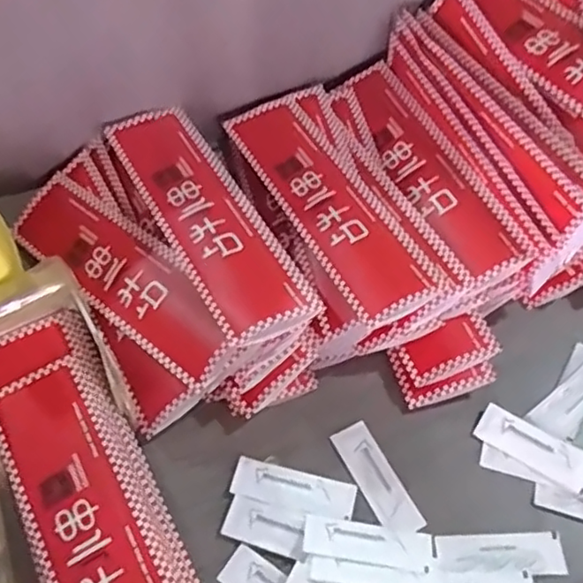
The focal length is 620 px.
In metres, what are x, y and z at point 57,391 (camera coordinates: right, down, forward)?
(-0.177, 0.076, 0.467)

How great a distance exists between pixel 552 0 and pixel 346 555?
50.8cm

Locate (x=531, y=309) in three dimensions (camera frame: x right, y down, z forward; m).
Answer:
(0.214, 0.017, 0.549)

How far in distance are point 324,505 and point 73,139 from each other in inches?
15.87

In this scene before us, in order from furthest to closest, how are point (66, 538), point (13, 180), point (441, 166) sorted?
point (13, 180)
point (441, 166)
point (66, 538)

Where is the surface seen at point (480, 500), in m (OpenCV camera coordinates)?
(0.144, 0.159, 0.461)

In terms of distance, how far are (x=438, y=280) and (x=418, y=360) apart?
6.6 centimetres

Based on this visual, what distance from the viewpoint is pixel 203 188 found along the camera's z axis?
525mm

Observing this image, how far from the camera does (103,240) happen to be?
0.539 m

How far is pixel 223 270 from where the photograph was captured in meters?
0.472

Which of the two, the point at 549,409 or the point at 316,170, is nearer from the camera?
the point at 549,409

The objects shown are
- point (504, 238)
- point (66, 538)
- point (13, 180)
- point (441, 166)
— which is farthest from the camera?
point (13, 180)

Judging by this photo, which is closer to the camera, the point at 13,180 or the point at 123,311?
the point at 123,311

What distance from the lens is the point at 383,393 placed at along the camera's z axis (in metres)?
0.506

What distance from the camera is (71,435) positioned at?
0.447 meters

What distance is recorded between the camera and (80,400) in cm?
46.1

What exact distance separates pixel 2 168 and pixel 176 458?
12.64 inches

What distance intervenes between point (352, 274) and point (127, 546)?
0.259 metres

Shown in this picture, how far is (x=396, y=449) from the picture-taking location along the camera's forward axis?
47.8cm

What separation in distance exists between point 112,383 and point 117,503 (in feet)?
0.294

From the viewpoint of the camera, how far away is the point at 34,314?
491 millimetres

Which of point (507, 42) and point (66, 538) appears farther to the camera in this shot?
point (507, 42)

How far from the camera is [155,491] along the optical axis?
45.0 cm
